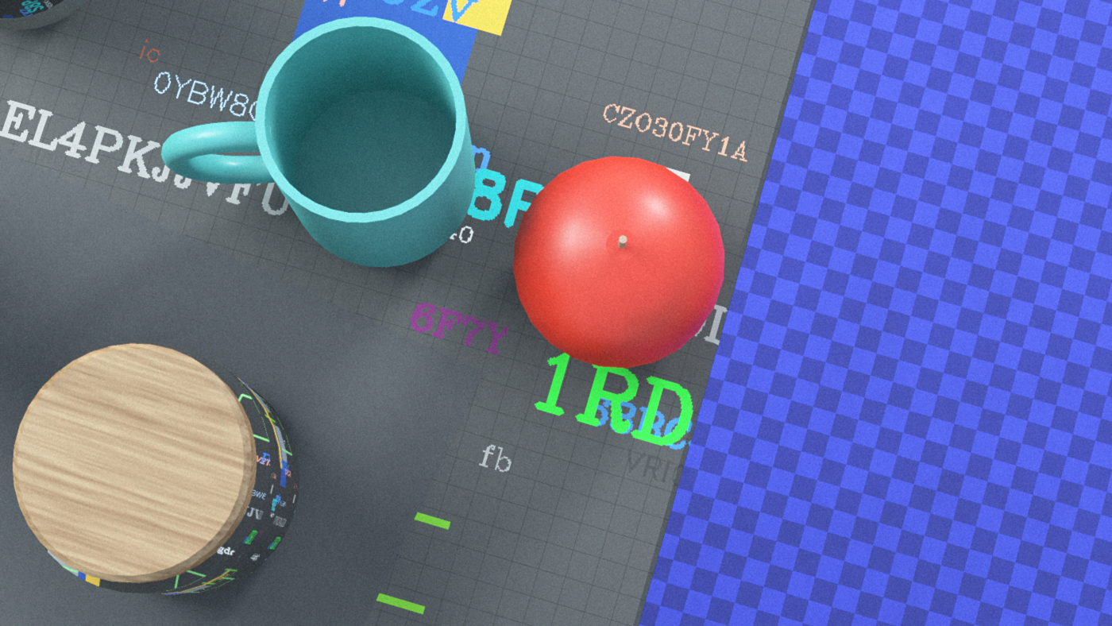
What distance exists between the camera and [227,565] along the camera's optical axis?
2.133ft

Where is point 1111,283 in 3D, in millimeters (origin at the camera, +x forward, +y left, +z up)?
(1666, -453, 24)

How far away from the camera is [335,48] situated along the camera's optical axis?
26.75 inches

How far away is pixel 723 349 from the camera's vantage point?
165.8cm

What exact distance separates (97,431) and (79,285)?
12.3 cm

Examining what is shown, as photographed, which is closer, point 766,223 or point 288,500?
point 288,500

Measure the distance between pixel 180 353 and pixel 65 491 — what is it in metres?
0.054

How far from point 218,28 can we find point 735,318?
3.147ft

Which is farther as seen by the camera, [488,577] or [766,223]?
[766,223]

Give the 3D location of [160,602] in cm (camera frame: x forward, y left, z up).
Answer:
(71.7, 13.9, -10.2)

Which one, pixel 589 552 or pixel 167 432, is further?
pixel 589 552

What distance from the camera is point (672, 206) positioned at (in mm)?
676

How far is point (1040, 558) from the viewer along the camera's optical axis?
1.634m

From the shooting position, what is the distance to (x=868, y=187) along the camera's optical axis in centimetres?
167.7

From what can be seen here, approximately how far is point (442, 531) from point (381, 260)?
0.098m

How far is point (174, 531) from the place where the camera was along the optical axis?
61.9 centimetres

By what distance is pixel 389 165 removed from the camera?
73.6cm
